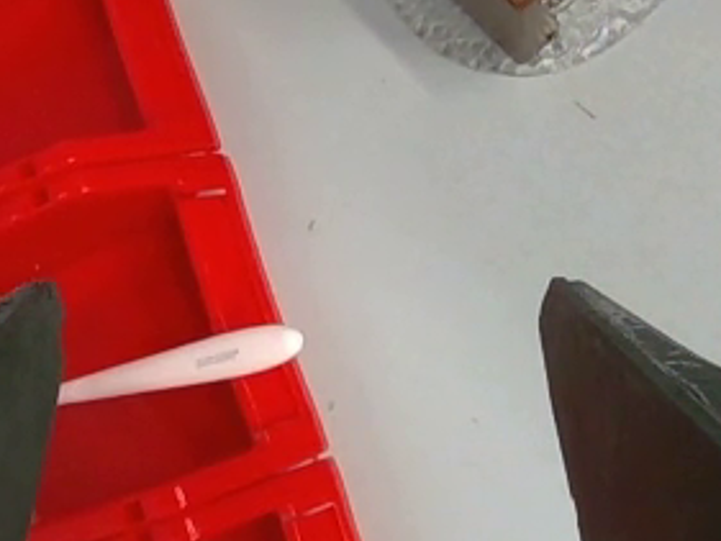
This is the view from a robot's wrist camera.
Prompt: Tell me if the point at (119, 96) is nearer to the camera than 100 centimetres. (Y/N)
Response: Y

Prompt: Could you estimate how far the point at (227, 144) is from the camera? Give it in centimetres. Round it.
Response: 42 centimetres

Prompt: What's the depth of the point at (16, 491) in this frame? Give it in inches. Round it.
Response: 5 inches

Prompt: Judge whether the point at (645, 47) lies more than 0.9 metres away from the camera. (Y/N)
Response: N

